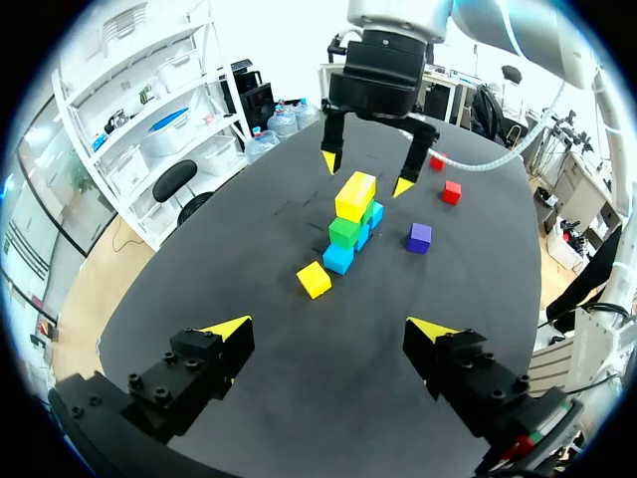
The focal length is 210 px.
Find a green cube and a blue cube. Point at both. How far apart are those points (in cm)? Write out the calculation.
Green cube: at (343, 231), depth ≈ 25.1 cm
Blue cube: at (336, 258), depth ≈ 26.4 cm
Offset across the image ≈ 3.4 cm
Depth offset = 26.4 - 25.1 = 1.3 cm
Distance = √(offset across the image² + depth offset²) = √(3.4² + 1.3²) = 3.6 cm
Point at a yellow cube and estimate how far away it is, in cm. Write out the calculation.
Position in the image: (315, 279)
Opposite edges: (306, 267), (323, 292)
Size in the image = √((323 - 306)² + (292 - 267)²) = 30 px
True size ≈ 3.7 cm
Distance from the camera = focal length · true size / size in the image = 210 · 3.7 / 30 = 25.9 cm
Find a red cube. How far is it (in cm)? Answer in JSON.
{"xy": [452, 193], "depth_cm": 32.5}
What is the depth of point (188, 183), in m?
1.460
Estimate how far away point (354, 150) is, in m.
0.465
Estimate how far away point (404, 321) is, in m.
0.236
